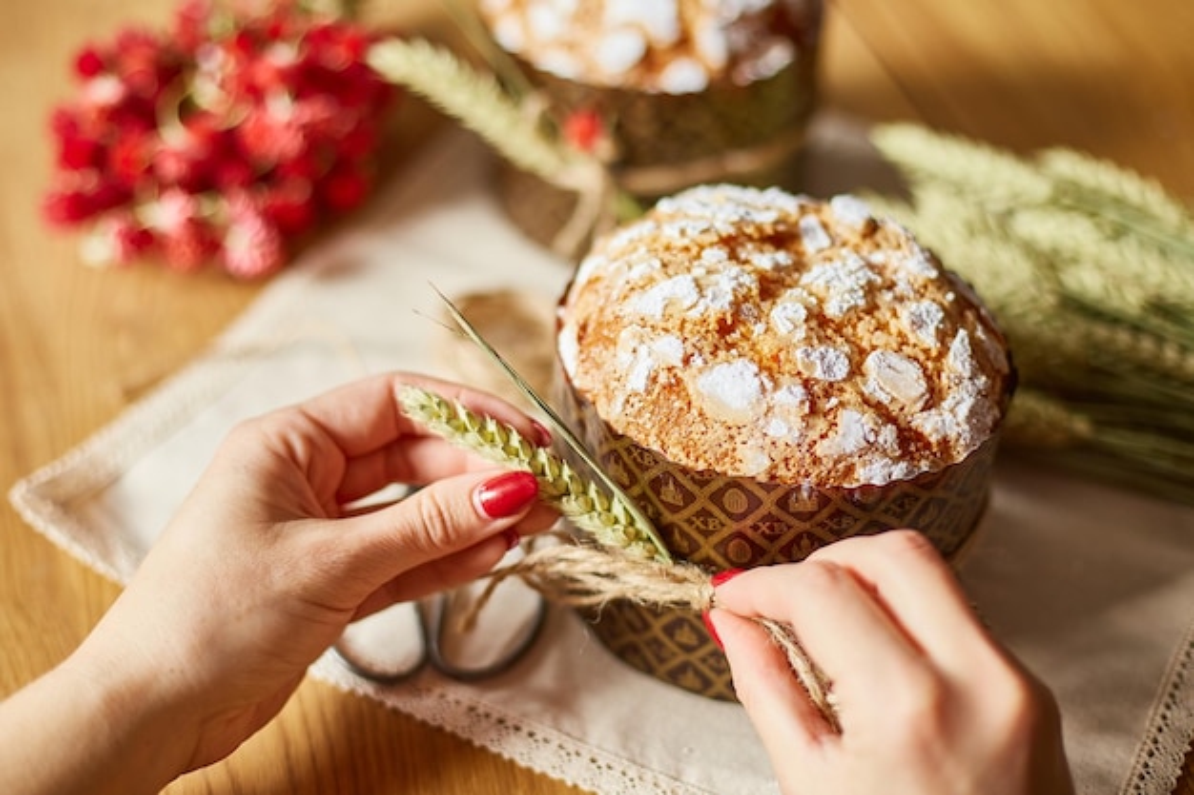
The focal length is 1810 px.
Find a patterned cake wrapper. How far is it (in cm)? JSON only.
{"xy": [752, 532], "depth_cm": 52.5}
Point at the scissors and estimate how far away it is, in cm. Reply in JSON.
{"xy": [443, 628], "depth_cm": 60.6}
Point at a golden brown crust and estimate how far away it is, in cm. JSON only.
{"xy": [781, 342], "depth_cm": 52.8}
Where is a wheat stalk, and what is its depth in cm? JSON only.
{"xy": [540, 466], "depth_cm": 53.0}
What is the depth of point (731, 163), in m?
0.703
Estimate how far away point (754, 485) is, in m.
0.512
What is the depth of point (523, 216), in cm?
76.4
